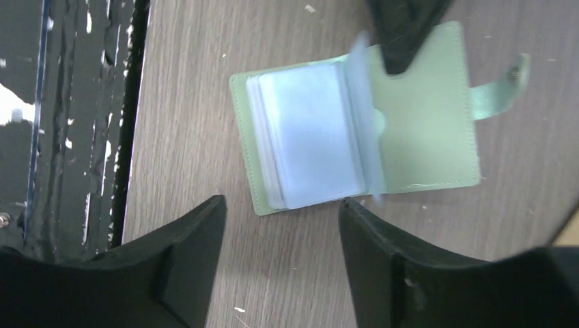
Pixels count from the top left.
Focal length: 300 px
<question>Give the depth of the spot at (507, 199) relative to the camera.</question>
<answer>23.0 centimetres</answer>
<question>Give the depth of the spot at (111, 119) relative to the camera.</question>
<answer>21.5 centimetres</answer>
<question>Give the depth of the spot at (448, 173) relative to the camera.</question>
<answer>19.0 centimetres</answer>
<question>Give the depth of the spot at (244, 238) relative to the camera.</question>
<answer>22.6 centimetres</answer>
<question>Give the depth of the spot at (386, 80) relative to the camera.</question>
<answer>20.0 centimetres</answer>
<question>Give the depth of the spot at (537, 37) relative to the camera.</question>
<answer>22.1 centimetres</answer>
